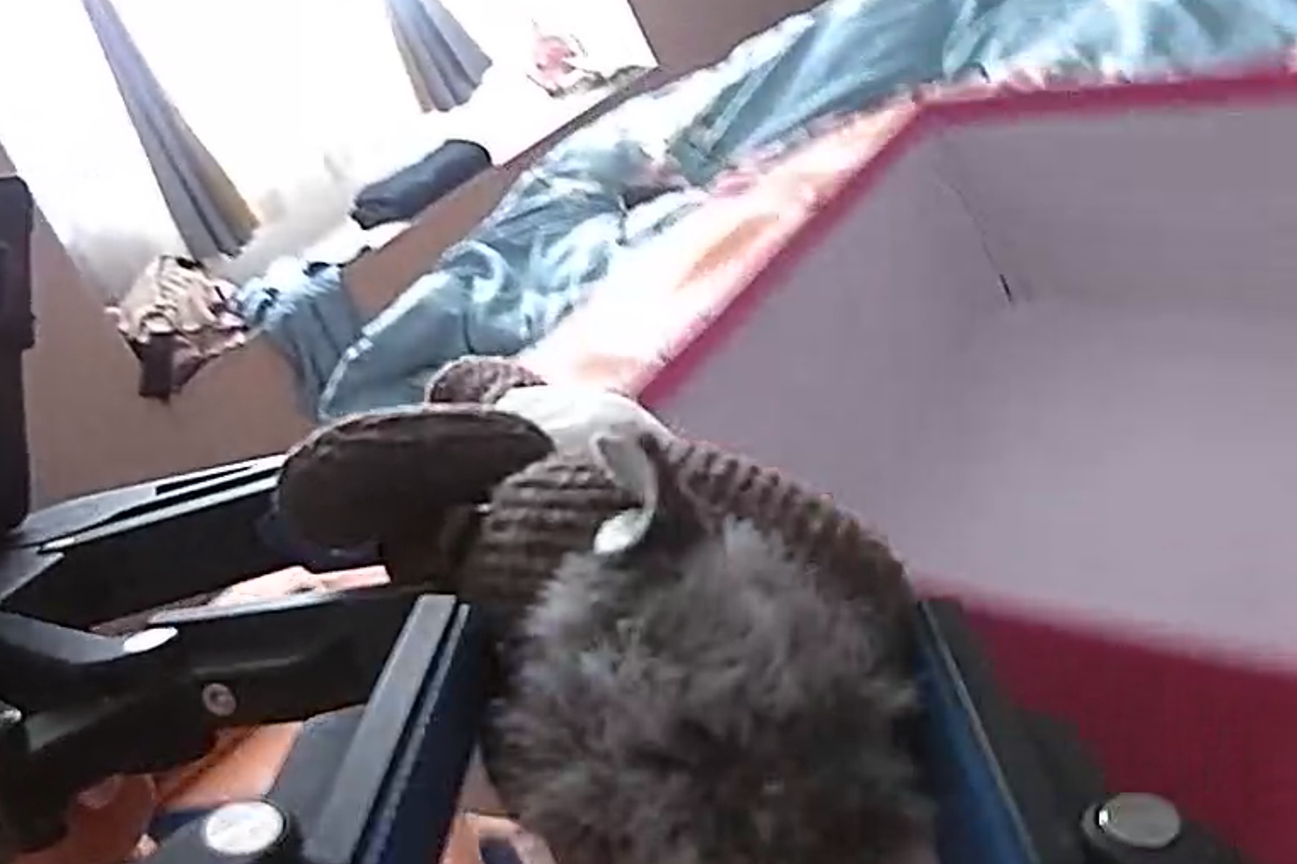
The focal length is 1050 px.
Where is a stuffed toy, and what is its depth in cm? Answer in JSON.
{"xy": [701, 726], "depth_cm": 9.7}
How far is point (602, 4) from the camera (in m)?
2.54
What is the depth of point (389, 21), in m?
2.46
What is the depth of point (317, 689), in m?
0.13
